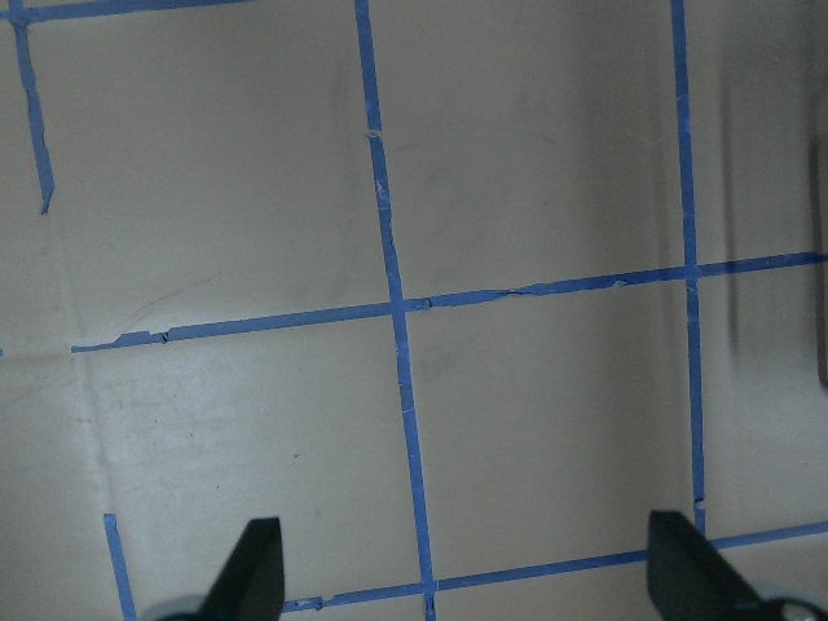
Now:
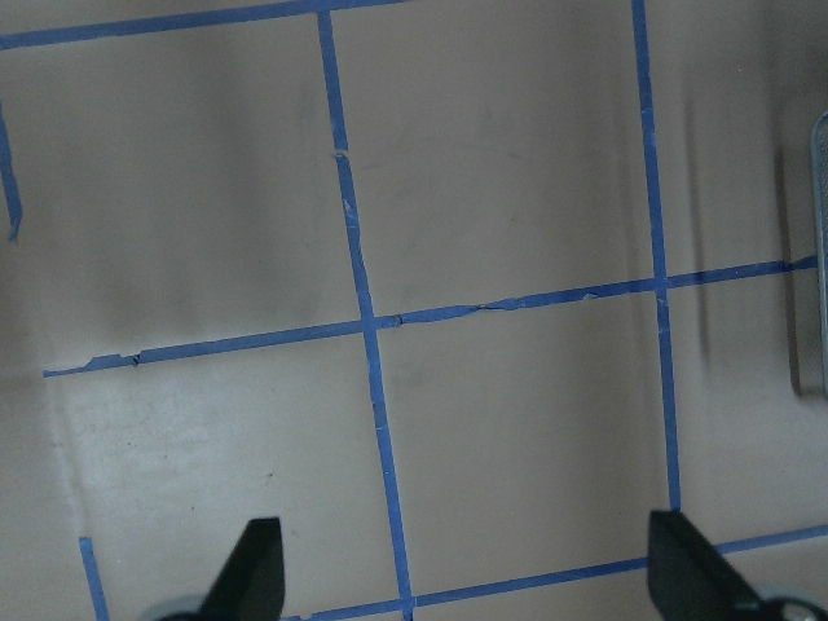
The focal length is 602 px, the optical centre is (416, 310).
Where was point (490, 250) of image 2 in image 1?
[522, 234]
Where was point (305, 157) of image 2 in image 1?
[339, 137]
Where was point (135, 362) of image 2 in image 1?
[163, 340]
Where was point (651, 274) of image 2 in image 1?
[681, 263]
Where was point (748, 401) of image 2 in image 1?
[774, 393]
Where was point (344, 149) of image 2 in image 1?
[378, 129]
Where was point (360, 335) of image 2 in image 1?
[389, 317]
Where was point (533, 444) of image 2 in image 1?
[559, 430]
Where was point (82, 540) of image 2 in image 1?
[106, 516]
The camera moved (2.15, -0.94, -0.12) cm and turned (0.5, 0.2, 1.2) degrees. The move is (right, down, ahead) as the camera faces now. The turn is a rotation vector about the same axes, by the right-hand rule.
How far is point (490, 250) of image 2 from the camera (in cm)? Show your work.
Same point in image 1: (522, 234)
Lens distortion: small
Corrected for the turn = (522, 234) rotated by (-0.5, -0.2, -1.2) degrees = (518, 237)
Parallax in x = 518 − 490 = 28 px
Pixels from centre = 518 − 416 = 102 px
Depth = (focal length × move right − pixels from centre × move ahead) / parallax = (602 × 2.15 − 102 × (-0.12)) / 28 = (1294.3 − (-12.24)) / 28 = 1306.54 / 28 = 46.7 cm
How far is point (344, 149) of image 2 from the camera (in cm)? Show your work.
Same point in image 1: (378, 129)
Lens distortion: small
Corrected for the turn = (378, 129) rotated by (-0.5, -0.2, -1.2) degrees = (372, 136)
Parallax in x = 372 − 344 = 28 px
Pixels from centre = 372 − 416 = -44 px
Depth = (focal length × move right − pixels from centre × move ahead) / parallax = (602 × 2.15 − (-44) × (-0.12)) / 28 = (1294.3 − 5.28) / 28 = 1289.02 / 28 = 46.0 cm
